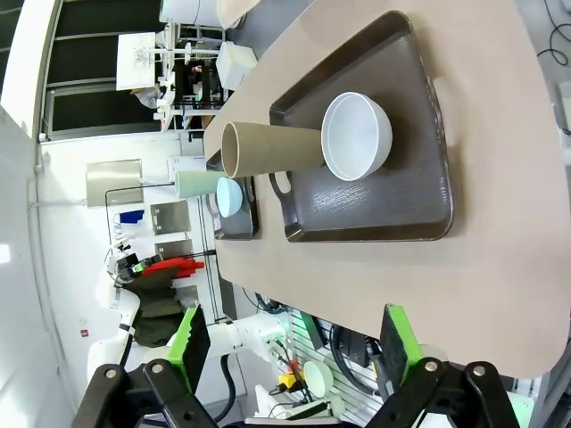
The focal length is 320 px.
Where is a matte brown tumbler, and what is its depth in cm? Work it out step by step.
Position in the image: (256, 149)
Edge pixels: (268, 125), (274, 172)
Apparent size = √((274 - 268)² + (172 - 125)²) = 47 px
Actual size ≈ 7.4 cm
Distance from the camera = focal length · actual size / apparent size = 320 · 7.4 / 47 = 50.4 cm
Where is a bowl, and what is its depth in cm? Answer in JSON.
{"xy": [355, 131], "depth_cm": 44.1}
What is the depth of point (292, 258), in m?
0.703
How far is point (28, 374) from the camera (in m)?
2.592
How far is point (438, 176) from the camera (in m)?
0.347
